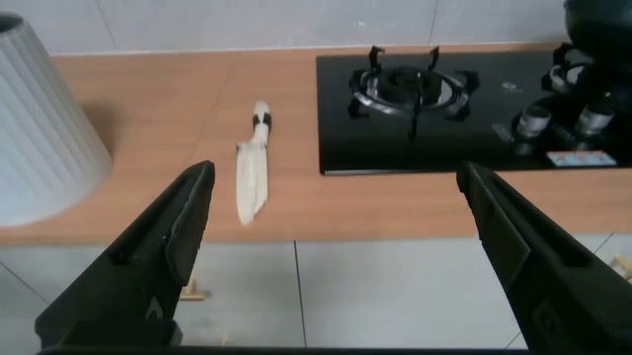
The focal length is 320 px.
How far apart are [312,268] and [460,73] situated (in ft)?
1.693

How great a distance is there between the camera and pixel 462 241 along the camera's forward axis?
1.417ft

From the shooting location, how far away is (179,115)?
1.888 ft

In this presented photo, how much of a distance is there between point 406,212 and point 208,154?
0.296 meters

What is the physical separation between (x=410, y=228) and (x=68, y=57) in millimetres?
894

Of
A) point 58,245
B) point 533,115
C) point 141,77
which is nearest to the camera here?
point 58,245

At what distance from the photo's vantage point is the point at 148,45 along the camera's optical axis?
827 mm

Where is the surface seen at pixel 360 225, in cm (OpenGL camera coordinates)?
(5.4, -5.9, -39.0)

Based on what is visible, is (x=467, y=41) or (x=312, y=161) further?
(x=467, y=41)

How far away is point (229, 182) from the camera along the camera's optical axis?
1.445ft

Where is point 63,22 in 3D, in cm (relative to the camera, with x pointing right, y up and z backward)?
(-61.7, 37.7, -79.1)

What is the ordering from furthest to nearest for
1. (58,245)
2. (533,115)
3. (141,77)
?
(141,77)
(533,115)
(58,245)

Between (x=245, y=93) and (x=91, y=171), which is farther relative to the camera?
(x=245, y=93)

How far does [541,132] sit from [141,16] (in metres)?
0.885

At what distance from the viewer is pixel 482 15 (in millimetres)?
807

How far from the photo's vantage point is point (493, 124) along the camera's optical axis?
540mm

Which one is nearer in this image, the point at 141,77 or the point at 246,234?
the point at 246,234

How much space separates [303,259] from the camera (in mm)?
453

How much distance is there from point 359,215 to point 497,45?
0.708 m

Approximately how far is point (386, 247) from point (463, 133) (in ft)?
0.764

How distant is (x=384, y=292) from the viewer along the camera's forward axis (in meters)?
0.542

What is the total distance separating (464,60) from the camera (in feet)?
2.444

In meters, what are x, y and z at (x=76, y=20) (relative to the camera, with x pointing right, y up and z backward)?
(-0.583, 0.380, -0.788)
